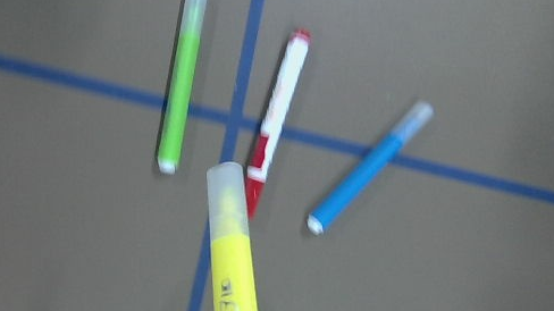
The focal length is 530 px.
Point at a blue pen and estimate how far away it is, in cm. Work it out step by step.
Location: (419, 115)
Edge pixels: (310, 229), (429, 105)
Size in the image = √((429 − 310)² + (229 − 105)²) = 172 px
Physical size ≈ 14.1 cm
Distance from the camera = focal length × physical size / size in the image = 530 × 14.1 / 172 = 43.4 cm
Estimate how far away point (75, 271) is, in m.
0.387
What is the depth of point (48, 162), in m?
0.381
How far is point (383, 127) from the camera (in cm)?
41.9
